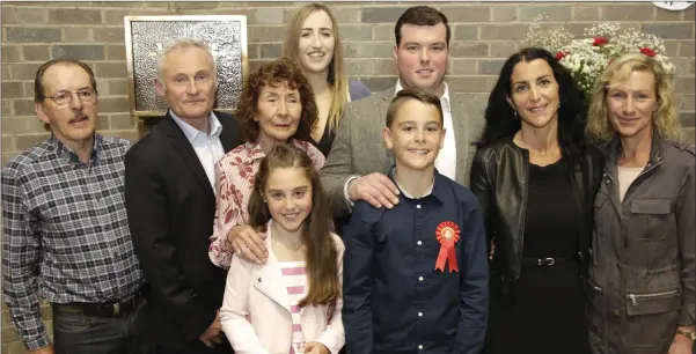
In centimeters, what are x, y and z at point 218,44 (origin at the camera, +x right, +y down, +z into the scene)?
(-81, -83, 402)

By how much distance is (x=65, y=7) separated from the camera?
157 inches

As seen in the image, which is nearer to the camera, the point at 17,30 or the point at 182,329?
the point at 182,329

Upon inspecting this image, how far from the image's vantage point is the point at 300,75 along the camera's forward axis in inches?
102

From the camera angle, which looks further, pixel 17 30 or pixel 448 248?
pixel 17 30

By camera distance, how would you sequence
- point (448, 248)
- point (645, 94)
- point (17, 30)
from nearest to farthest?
point (448, 248) < point (645, 94) < point (17, 30)

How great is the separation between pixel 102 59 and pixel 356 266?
2.60 m

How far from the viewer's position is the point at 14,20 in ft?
12.9

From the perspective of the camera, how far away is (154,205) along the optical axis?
240 centimetres

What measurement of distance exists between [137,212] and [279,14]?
213 cm

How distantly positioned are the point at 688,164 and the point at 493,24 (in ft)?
6.43

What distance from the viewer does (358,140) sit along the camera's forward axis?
2701 mm

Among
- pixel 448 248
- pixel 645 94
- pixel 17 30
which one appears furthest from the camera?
pixel 17 30

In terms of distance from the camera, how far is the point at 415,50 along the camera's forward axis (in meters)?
2.71

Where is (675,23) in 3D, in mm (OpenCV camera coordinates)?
(2212, -1035, 4320)

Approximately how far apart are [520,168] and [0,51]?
3232 millimetres

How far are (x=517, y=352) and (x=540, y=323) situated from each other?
155 millimetres

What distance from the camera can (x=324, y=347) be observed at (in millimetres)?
2295

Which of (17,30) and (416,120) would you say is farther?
(17,30)

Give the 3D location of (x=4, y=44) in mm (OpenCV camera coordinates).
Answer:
(-2116, -816, 3939)

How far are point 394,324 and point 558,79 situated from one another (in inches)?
48.5

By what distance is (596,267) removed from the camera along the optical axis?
2.68m

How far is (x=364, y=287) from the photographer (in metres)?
2.28
